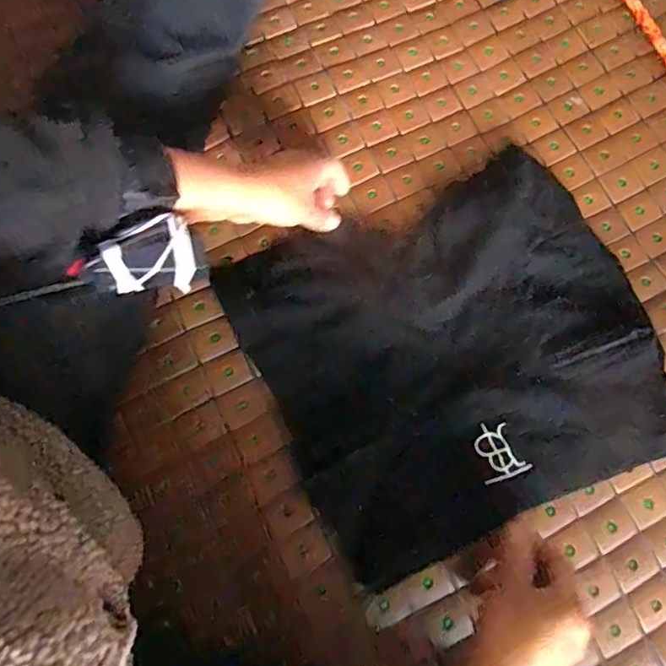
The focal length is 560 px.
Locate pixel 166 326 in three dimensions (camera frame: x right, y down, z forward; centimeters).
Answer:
(-14.6, -0.9, 51.6)

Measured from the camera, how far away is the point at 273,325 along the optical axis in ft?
1.64

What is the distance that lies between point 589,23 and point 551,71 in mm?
74

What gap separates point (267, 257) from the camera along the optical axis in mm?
516

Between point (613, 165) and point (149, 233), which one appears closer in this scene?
point (149, 233)

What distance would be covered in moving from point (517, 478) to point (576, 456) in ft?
0.17

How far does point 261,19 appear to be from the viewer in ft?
1.84

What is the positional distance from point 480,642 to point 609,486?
0.593 feet

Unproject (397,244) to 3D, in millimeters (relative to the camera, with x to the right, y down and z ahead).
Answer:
(60, -83, 503)

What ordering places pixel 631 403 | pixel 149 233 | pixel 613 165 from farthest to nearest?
1. pixel 613 165
2. pixel 631 403
3. pixel 149 233

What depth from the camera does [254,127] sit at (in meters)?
0.53

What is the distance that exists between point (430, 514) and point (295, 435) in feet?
0.41

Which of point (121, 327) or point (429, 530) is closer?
point (429, 530)

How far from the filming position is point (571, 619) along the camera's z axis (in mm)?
363

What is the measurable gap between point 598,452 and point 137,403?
38.7 centimetres

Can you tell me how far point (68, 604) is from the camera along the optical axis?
0.794 feet

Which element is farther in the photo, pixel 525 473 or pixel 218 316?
pixel 218 316

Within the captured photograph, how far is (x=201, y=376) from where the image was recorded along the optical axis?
51.0 cm

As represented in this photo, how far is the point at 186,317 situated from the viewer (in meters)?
0.52

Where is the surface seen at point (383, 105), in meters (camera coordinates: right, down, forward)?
(0.051, -0.233, 0.539)

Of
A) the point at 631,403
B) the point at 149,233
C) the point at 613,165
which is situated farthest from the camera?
the point at 613,165

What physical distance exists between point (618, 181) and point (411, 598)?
0.41 metres

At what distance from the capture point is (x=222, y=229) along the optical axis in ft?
1.75
